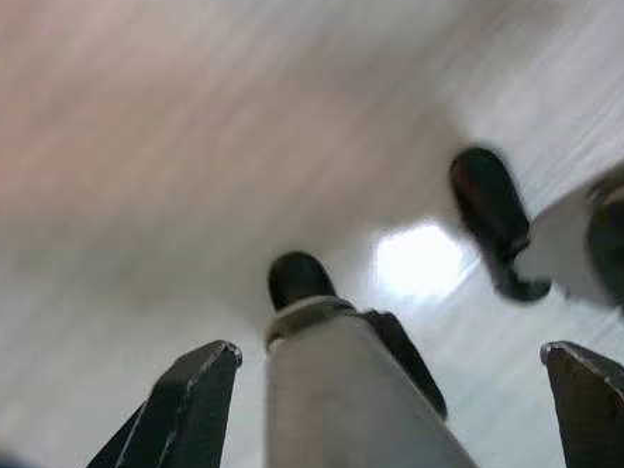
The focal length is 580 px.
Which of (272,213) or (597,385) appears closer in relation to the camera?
(597,385)

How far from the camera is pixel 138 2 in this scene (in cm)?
59.2

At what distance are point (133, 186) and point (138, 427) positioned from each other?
55.1 centimetres

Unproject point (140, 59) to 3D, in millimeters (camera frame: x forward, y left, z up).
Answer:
(596, 171, 173)

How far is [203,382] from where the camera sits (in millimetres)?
86

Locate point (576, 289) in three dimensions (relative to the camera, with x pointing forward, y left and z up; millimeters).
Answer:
(409, -195, -41)

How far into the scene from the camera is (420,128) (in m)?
0.618

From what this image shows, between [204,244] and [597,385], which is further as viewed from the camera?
[204,244]

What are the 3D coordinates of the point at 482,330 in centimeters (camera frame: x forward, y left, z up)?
(63.5, -19.3, -10.9)

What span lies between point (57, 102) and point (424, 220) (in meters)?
0.394

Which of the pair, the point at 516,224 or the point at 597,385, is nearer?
the point at 597,385

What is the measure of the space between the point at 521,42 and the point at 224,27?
31.1 centimetres

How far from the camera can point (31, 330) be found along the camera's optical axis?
61.0 cm

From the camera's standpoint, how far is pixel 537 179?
0.629 m

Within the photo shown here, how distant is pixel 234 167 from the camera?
0.607m

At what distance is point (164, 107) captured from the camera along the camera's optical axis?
602 mm

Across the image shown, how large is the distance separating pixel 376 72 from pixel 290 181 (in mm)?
145

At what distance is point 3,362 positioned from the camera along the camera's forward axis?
1.999 feet

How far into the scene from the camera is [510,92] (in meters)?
0.615

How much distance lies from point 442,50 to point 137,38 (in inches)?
12.28

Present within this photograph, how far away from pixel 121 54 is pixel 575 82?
47.4 centimetres
